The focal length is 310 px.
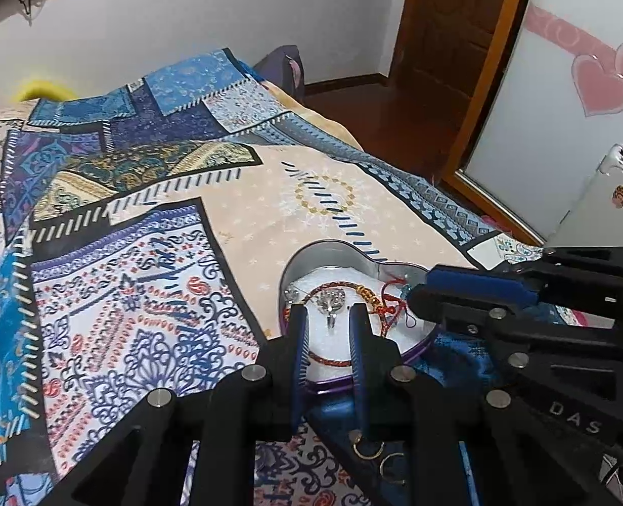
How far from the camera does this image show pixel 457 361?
169 millimetres

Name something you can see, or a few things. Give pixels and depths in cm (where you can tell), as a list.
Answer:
- blue cloth (461, 355): 17.1 cm
- silver ring (332, 302)
- bedspread (138, 264): 21.0 cm
- heart-shaped tin (330, 250): 20.6 cm

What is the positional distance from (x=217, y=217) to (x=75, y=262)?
0.13m

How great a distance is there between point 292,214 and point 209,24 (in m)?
1.31

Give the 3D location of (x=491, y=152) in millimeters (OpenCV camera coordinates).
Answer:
(693, -383, 1014)

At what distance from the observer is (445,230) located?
0.25m

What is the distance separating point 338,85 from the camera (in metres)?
1.80

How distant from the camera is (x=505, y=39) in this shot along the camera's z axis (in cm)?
68.7

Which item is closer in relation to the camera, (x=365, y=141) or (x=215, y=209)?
(x=215, y=209)

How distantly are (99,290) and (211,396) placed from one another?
180mm

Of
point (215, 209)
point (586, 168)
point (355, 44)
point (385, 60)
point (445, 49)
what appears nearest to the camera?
point (215, 209)

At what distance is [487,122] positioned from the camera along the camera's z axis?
3.156 feet

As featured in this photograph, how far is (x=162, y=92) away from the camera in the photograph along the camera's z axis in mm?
538

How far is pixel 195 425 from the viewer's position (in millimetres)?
66

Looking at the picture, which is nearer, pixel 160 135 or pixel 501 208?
pixel 160 135

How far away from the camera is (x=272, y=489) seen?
13.0 cm

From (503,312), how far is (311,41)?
5.828 feet

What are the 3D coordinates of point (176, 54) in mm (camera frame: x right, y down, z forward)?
(-603, -847, 1057)
